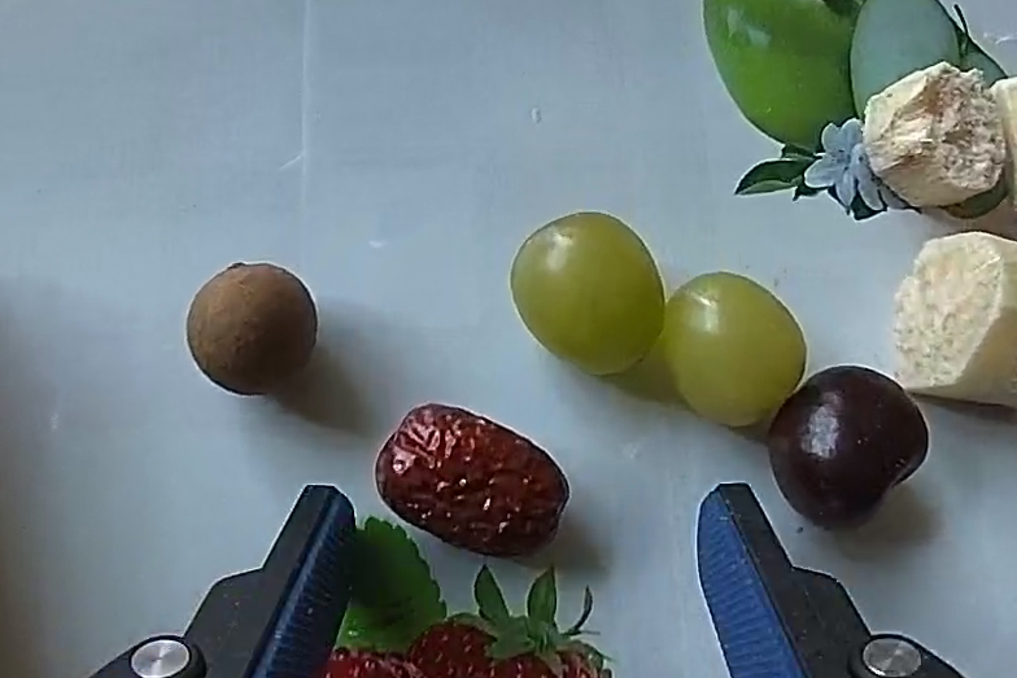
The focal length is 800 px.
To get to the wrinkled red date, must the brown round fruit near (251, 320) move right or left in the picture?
right
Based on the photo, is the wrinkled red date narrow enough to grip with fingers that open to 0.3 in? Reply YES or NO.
NO
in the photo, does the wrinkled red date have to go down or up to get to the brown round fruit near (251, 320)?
up
